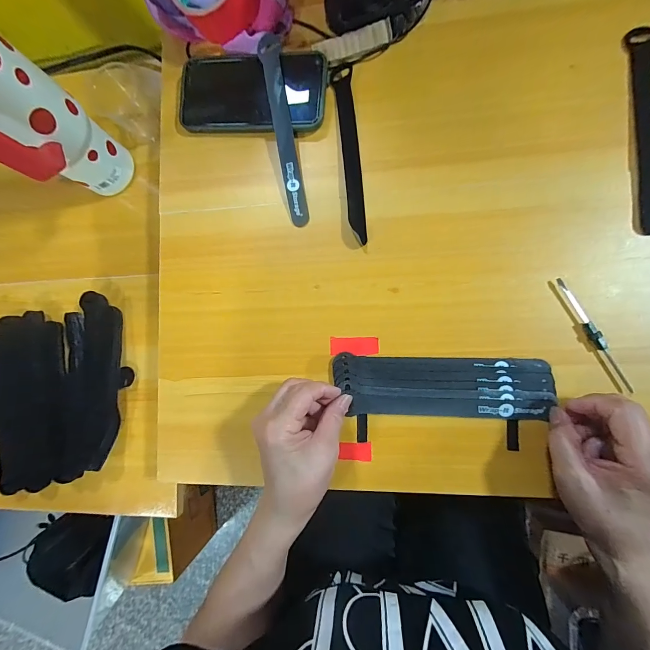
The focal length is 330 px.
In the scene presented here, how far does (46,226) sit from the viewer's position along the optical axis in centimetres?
47.2

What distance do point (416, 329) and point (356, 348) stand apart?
0.062m

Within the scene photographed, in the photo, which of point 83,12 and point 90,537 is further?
point 90,537

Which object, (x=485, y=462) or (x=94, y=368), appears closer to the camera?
(x=485, y=462)

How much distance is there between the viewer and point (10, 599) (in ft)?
2.268

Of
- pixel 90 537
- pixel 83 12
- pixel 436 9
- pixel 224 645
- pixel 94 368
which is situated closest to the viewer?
pixel 224 645

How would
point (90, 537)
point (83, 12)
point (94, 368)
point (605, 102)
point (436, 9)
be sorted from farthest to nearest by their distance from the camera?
point (90, 537)
point (83, 12)
point (94, 368)
point (436, 9)
point (605, 102)

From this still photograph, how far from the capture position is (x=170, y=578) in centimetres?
70.6

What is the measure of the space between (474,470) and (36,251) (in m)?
0.653

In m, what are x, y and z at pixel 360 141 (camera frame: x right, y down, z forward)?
(0.037, -0.193, 0.347)

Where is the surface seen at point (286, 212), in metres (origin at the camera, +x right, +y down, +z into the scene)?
(-0.041, -0.120, 0.353)

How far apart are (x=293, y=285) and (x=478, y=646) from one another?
325mm

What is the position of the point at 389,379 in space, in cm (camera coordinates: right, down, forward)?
(6.3, 5.3, 32.3)

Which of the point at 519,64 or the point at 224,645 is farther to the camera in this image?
the point at 519,64

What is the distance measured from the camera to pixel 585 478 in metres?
0.246

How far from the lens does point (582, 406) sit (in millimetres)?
267

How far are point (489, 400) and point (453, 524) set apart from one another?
15.8 centimetres

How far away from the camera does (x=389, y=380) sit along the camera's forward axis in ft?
1.060

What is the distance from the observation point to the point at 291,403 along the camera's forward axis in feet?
0.920

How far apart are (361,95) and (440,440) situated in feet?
1.198

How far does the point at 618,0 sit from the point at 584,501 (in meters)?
0.453

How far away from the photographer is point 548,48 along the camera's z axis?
0.334 m

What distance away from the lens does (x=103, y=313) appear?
1.380 feet
